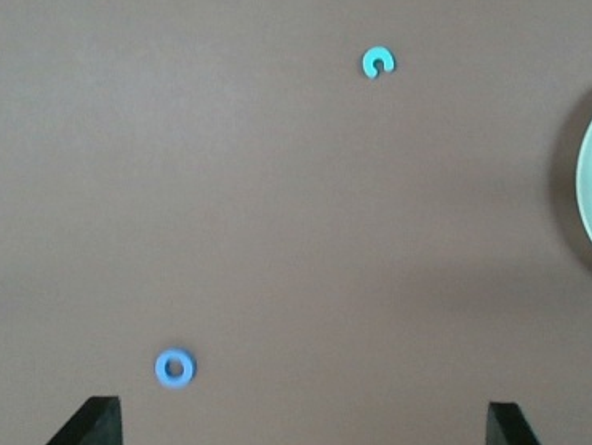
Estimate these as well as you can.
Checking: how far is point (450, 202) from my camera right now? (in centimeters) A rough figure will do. 51cm from the camera.
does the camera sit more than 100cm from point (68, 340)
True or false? False
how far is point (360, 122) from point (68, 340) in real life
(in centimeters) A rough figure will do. About 32cm, straight-line.
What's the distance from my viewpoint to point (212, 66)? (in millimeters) Its depth is about 514mm.
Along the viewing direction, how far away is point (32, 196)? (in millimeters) Roughly 544mm from the viewpoint.
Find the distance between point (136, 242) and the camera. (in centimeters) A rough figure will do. Estimated at 54cm.
